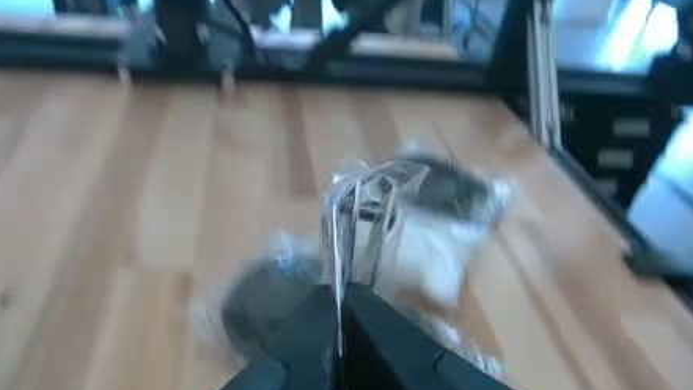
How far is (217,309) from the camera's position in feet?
0.94

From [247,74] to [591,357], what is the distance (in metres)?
0.41

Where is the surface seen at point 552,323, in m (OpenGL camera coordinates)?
(0.125, -0.078, -0.319)

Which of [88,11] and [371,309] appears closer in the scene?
[371,309]

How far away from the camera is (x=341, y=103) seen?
1.771 ft

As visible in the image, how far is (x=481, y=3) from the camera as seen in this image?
3.29 metres

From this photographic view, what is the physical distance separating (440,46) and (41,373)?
619mm

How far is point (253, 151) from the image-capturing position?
0.44 meters

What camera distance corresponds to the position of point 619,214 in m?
0.43

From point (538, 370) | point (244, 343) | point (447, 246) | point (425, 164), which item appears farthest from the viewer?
point (425, 164)

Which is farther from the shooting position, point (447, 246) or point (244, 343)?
point (447, 246)

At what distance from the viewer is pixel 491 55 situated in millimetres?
623

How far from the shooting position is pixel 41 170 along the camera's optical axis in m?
0.37

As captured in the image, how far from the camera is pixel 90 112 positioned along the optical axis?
45.1cm

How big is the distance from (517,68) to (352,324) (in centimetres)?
55.0

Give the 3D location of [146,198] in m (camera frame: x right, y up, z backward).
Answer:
(-0.146, -0.003, -0.360)

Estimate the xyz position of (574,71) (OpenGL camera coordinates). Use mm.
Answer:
(273, 148, -647)

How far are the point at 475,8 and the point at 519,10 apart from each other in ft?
9.68

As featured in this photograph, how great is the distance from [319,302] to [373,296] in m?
0.01

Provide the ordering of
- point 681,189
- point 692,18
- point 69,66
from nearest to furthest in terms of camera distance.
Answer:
point 69,66 → point 692,18 → point 681,189

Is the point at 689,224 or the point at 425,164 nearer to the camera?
the point at 425,164

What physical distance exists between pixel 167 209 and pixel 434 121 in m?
0.29

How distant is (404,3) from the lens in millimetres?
531
